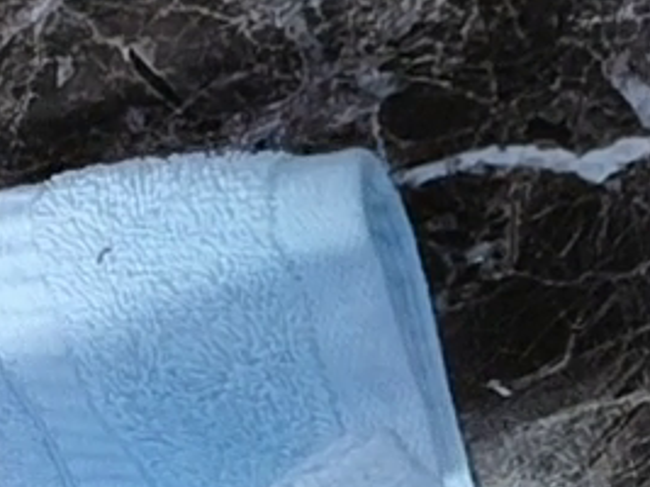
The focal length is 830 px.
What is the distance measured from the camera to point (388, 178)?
0.156 m

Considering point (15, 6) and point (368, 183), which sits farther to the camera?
point (15, 6)

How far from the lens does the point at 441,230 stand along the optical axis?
0.544 feet

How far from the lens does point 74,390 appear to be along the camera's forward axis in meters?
0.162

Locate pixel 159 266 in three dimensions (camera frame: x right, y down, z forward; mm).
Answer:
(-31, 4, 154)

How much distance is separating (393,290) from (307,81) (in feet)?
0.153

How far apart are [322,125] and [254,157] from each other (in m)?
0.022

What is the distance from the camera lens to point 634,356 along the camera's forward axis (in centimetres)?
16.2

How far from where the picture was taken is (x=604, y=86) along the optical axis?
6.24 inches

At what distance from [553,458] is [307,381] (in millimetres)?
56

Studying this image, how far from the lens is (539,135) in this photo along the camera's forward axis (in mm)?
161

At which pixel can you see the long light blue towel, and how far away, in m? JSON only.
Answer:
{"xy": [83, 337], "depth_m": 0.159}

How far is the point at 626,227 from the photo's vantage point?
0.160 m

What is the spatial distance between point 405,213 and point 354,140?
0.059 feet

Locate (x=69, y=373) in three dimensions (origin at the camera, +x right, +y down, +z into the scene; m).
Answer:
(-0.051, 0.026, 0.161)

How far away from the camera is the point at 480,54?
0.531ft

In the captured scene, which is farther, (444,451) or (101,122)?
(101,122)
